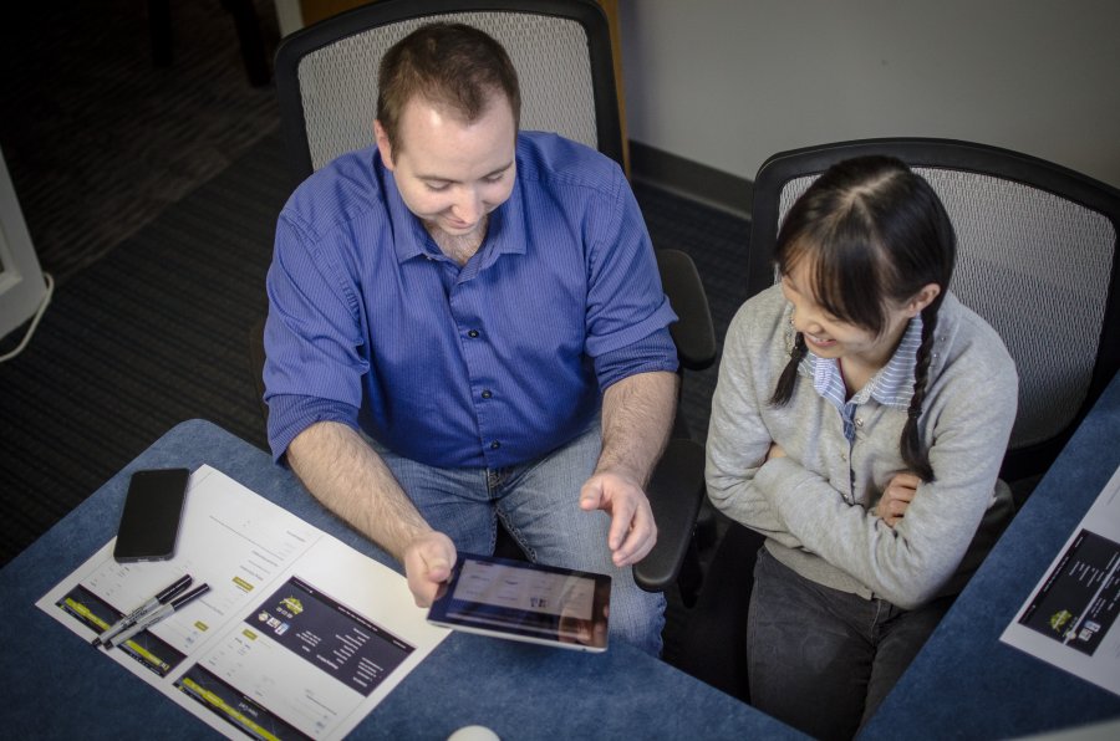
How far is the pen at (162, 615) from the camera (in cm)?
142.5
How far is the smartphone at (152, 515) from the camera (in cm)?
154.3
